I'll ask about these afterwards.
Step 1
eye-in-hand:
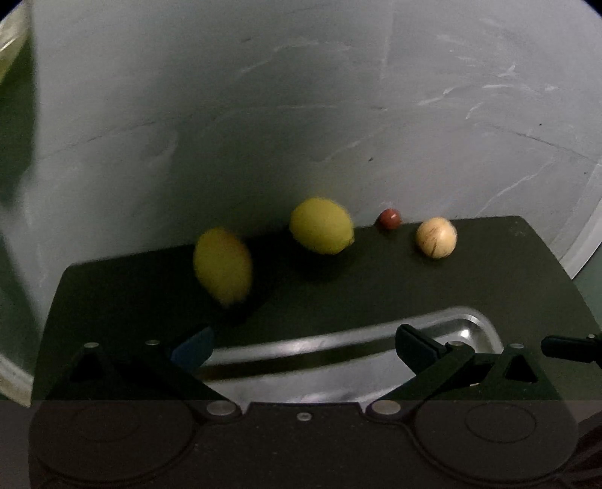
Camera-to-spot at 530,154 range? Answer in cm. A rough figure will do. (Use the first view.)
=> 28cm.
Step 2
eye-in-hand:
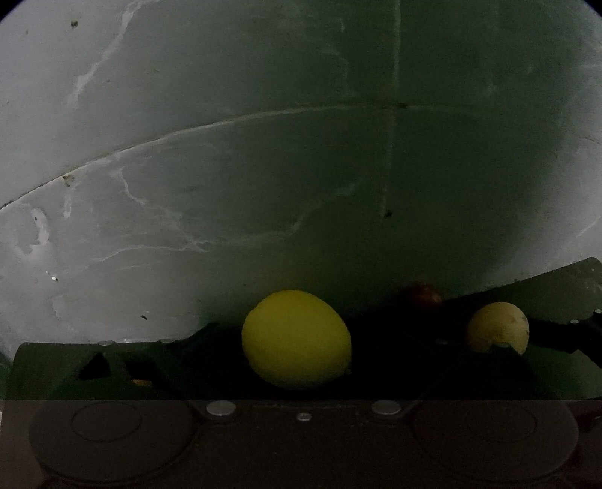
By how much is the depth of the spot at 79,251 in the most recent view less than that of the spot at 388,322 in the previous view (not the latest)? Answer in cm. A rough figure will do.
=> 11cm.
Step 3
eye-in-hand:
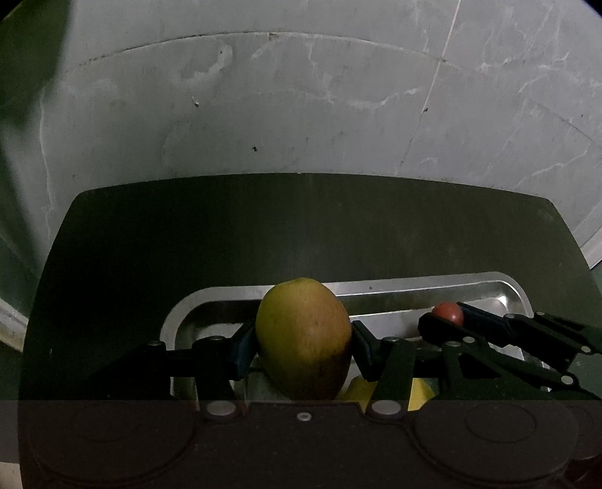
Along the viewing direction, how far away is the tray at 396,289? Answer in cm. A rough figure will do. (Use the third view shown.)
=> 18cm.
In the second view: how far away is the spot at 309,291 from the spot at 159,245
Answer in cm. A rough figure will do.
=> 8cm.
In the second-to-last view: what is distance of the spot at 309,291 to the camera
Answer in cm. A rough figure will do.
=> 16cm.
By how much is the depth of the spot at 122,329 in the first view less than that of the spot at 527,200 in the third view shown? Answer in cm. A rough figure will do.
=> 10cm.
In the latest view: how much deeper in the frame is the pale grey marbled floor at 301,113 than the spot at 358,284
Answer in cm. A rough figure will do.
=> 3cm.
